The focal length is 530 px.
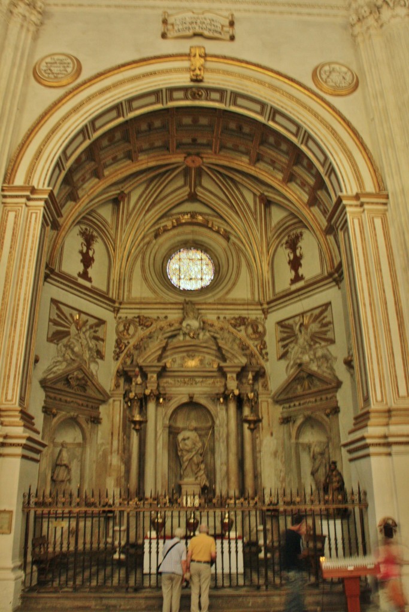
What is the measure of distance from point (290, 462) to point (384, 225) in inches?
289

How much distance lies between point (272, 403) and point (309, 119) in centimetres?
808

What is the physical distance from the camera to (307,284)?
1582 cm

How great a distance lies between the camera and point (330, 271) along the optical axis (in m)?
14.8

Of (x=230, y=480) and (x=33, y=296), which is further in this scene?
(x=230, y=480)

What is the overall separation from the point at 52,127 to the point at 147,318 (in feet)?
22.2

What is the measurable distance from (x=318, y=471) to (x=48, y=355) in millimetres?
7851

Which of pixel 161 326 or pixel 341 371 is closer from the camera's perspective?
pixel 341 371

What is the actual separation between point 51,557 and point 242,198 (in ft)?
38.8

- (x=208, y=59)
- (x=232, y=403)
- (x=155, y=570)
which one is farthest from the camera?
(x=232, y=403)

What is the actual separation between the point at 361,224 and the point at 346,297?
8.06ft

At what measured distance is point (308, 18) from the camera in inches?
550

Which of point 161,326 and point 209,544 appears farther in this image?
point 161,326

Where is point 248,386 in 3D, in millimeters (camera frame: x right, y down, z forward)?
(1324, 2439, 16188)

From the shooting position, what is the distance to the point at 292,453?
15070 mm

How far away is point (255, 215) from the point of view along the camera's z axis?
1769cm

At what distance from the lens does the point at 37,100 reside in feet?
41.0

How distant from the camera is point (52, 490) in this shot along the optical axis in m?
13.7

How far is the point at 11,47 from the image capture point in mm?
12461

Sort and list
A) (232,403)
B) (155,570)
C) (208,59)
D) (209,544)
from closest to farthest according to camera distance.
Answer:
(209,544) < (155,570) < (208,59) < (232,403)

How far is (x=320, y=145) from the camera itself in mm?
12531

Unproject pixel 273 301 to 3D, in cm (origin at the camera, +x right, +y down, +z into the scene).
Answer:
(218, -14, 1692)

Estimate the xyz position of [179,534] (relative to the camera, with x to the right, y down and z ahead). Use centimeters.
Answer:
(-39, 357, 834)
